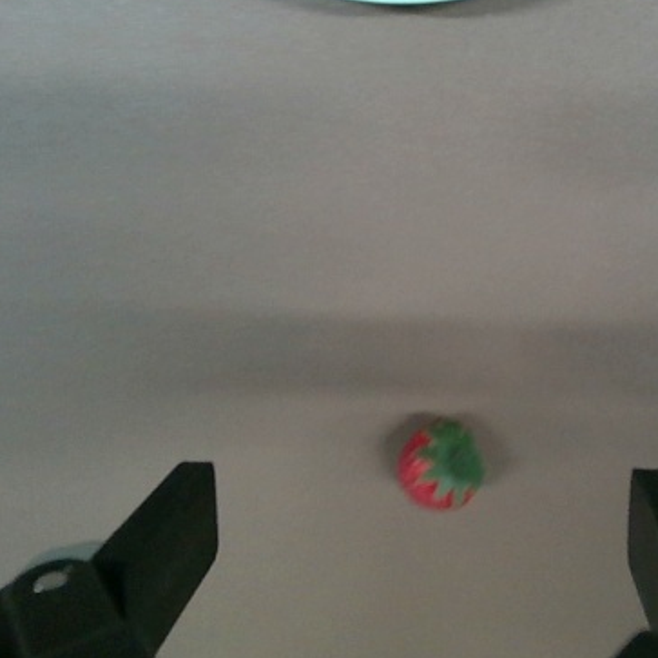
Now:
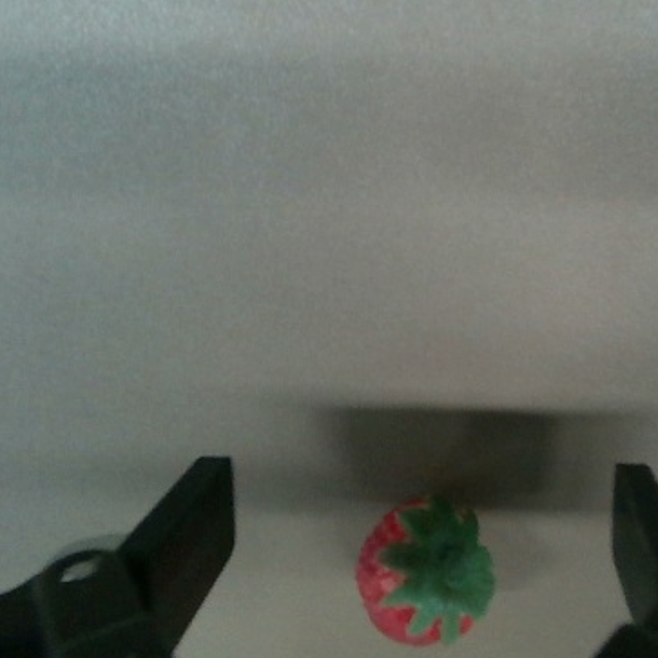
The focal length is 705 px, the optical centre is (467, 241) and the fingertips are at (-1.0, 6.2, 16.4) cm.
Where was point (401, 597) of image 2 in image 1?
[428, 476]
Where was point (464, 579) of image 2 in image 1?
[467, 466]
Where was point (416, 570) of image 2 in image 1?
[437, 460]
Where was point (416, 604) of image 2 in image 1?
[437, 481]
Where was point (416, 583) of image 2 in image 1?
[437, 468]
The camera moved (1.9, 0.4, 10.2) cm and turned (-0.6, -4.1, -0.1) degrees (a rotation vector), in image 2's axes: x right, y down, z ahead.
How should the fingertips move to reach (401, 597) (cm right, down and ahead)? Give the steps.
Match in image 1: (428, 476)
Lens distortion: small
With the camera's turn undone = (428, 476) rotated by (0.6, 4.1, 0.1) degrees = (478, 467)
Parallax in y = 467 - 597 = -130 px
Pixels from centre = 467 - 241 = 226 px
Depth = (focal length · move down - pixels from centre · move ahead) / parallax = (705 · 0.4 - 226 · 10.2) / (-130) = (282 - 2305.2) / (-130) = -2023.2 / (-130) = 15.6 cm
Right of the camera = (x - centre x) · depth / focal length = (401 - 467) · 15.6 / 705 = -1.5 cm
Down from the camera = (y - centre y) · depth / focal length = (597 - 241) · 15.6 / 705 = 7.9 cm
From the fingertips = (right, down, depth) - fingertips = (-1.5, 7.9, 15.6) - (-1.0, 6.2, 16.4) = (-0.5, 1.7, -0.8) cm
Is that point where the fingertips would close? maybe
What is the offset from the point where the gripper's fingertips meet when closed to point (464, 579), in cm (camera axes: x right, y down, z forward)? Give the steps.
Match in image 1: (467, 466)
Lens distortion: small
With the camera's turn undone = (467, 466) rotated by (0.6, 4.1, 0.1) degrees = (517, 458)
Parallax in y = 458 - 579 = -121 px
Pixels from centre = 458 - 241 = 217 px
Depth = (focal length · move down - pixels from centre · move ahead) / parallax = (705 · 0.4 - 217 · 10.2) / (-121) = (282 - 2213.4) / (-121) = -1931.4 / (-121) = 16.0 cm
Right of the camera = (x - centre x) · depth / focal length = (464 - 467) · 16.0 / 705 = -0.1 cm
Down from the camera = (y - centre y) · depth / focal length = (579 - 241) · 16.0 / 705 = 7.7 cm
From the fingertips = (right, down, depth) - fingertips = (-0.1, 7.7, 16.0) - (-1.0, 6.2, 16.4) = (0.9, 1.5, -0.4) cm
Is that point where the fingertips would close? maybe
